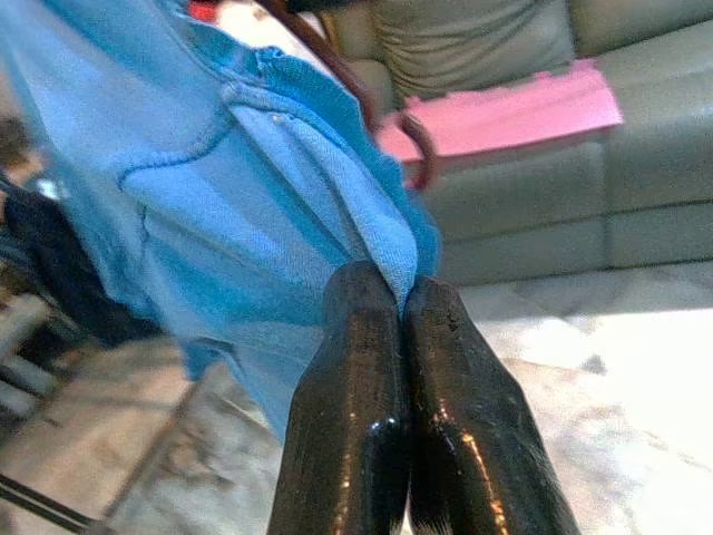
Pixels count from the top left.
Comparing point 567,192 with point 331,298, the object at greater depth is point 567,192.
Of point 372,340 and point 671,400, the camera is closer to point 372,340.
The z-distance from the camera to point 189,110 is 128 mm.
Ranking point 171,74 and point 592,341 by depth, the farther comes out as point 592,341.
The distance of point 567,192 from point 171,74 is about 889 mm.
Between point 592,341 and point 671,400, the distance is 177 mm.
